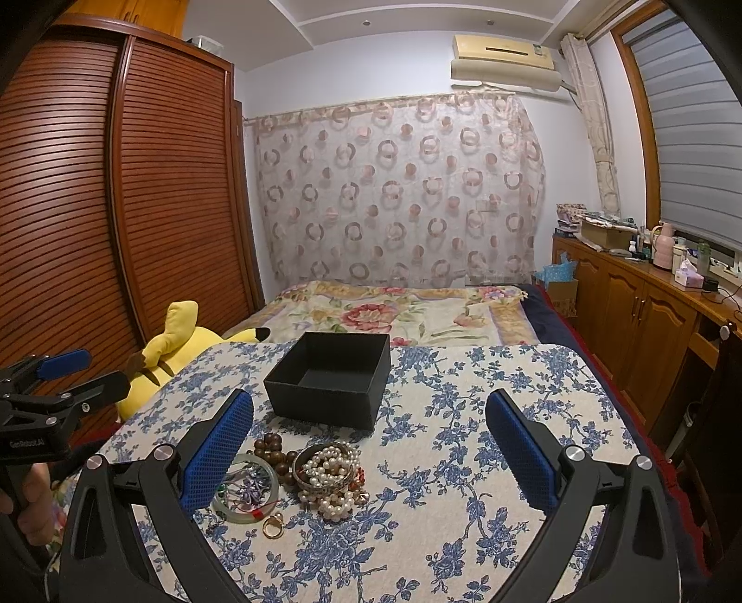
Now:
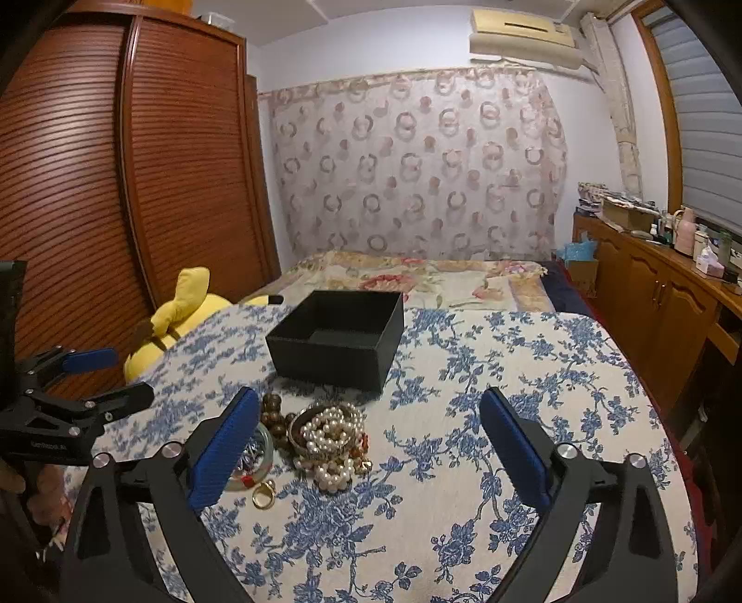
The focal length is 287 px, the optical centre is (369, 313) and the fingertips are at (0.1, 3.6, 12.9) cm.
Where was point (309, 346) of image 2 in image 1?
[305, 390]
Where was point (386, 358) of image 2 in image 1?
[376, 398]
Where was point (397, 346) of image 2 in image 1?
[385, 385]
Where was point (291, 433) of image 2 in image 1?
[294, 471]
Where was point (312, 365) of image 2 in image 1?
[307, 406]
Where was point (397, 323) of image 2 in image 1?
[385, 364]
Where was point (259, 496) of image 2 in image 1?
[268, 527]
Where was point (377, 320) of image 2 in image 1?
[366, 362]
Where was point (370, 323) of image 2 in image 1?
[359, 363]
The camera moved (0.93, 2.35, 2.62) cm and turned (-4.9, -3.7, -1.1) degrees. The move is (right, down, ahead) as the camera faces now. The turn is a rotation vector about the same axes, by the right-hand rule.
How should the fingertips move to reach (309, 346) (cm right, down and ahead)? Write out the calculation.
Same point in image 1: (305, 390)
Lens distortion: too large to triangulate
Depth by eye: about 28.3 cm
Right of the camera: about -6.1 cm
Down from the camera: about 3.4 cm
Offset = (right, down, depth) - fingertips = (-6.1, 3.4, 28.3) - (0.1, 3.6, 12.9) = (-6.2, -0.2, 15.4) cm
Would closing now pinch that exact spot? no
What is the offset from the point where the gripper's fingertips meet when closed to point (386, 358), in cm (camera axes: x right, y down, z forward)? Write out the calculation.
Same point in image 1: (376, 398)
Lens distortion: too large to triangulate
Depth by eye: about 30.1 cm
Right of the camera = (x - centre x) * depth / focal length = (386 - 369) * 30.1 / 287 = 1.8 cm
Down from the camera = (y - centre y) * depth / focal length = (358 - 313) * 30.1 / 287 = 4.7 cm
Offset = (right, down, depth) - fingertips = (1.8, 4.7, 30.1) - (0.1, 3.6, 12.9) = (1.7, 1.1, 17.2) cm
Would closing now pinch that exact spot? no
